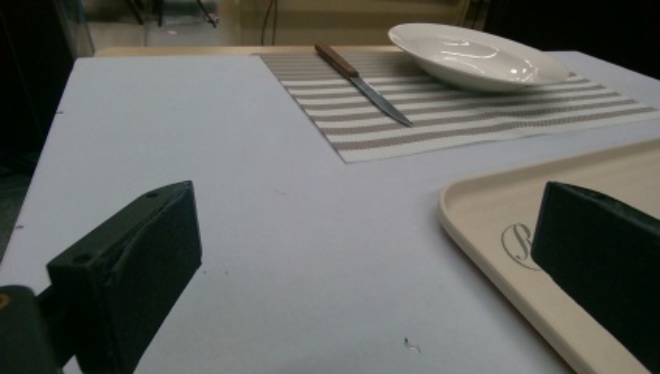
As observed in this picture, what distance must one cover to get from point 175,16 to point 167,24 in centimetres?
26.2

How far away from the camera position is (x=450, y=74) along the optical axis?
0.36 m

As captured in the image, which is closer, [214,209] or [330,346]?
[330,346]

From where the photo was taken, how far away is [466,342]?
14.5 cm

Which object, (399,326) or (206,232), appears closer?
(399,326)

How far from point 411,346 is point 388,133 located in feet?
0.60

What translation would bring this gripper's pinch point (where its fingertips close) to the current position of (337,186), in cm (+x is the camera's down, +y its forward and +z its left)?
(-0.3, 10.8, 0.5)

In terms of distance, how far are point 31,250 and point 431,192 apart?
222mm

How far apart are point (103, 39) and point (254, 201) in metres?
2.70

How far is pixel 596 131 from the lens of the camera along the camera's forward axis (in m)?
0.35

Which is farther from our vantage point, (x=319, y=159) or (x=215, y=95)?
(x=215, y=95)

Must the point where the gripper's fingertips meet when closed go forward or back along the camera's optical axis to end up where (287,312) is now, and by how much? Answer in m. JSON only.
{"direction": "forward", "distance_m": 0.036}

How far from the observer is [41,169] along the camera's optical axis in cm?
20.2

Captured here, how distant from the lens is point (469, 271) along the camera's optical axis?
0.18 meters

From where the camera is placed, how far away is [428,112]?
32.9cm

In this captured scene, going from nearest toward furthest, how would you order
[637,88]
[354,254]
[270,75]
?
1. [354,254]
2. [270,75]
3. [637,88]

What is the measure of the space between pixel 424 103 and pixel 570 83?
0.28 meters

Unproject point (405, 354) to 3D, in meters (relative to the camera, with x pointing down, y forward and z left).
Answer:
(0.068, 0.138, -0.031)

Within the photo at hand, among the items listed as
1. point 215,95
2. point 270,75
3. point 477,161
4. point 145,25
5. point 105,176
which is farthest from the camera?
point 145,25

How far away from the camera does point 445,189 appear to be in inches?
8.15

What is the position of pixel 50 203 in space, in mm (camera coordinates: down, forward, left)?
(9, 181, 151)

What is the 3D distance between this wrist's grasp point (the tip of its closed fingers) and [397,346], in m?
0.07

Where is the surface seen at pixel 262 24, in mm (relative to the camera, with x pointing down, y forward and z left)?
(-704, 1452, 293)

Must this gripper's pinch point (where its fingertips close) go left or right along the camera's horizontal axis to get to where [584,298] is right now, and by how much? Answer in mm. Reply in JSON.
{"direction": "right", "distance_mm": 51}

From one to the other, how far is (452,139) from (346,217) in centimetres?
14.7

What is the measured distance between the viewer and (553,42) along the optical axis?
114.4 centimetres

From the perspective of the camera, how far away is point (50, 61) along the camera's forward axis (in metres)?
1.04
